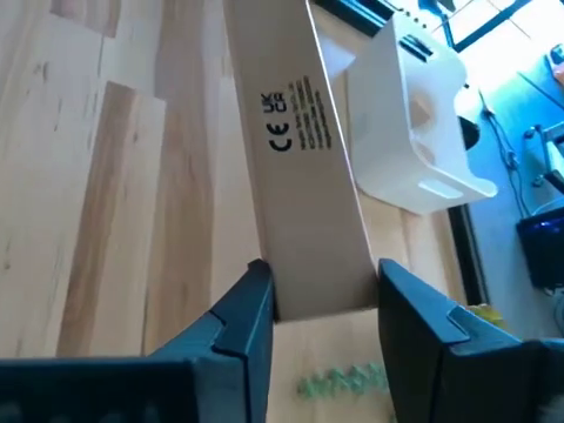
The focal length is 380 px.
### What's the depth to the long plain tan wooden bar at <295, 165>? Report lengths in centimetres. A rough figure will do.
~12 centimetres.

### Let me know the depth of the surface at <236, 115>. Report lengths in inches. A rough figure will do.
~13 inches.

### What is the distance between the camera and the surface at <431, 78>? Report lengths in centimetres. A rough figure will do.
~48 centimetres.

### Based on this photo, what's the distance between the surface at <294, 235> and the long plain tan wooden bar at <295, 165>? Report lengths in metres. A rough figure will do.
~0.02 metres.

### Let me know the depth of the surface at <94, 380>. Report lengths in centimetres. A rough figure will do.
~4 centimetres.

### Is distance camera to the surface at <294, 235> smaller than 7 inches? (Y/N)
Y.

